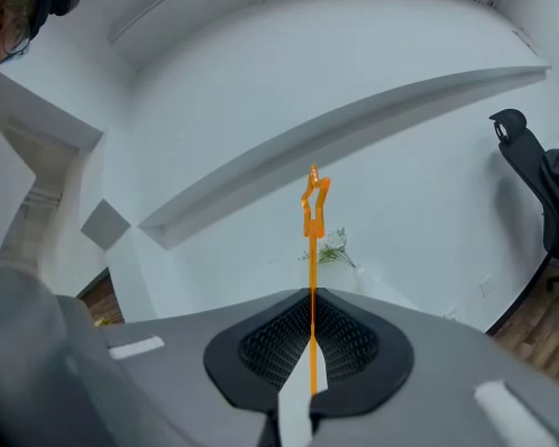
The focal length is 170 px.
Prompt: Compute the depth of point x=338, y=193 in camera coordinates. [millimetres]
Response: The camera is 708 mm from point x=338, y=193.

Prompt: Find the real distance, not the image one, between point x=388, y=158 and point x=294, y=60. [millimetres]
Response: Estimated: 698 mm.

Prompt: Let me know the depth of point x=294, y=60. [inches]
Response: About 25.1 in.

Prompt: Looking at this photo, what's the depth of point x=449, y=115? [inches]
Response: Roughly 21.4 in.

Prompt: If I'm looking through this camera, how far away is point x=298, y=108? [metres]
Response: Roughly 0.610 m.

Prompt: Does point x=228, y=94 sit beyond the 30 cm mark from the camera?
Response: Yes

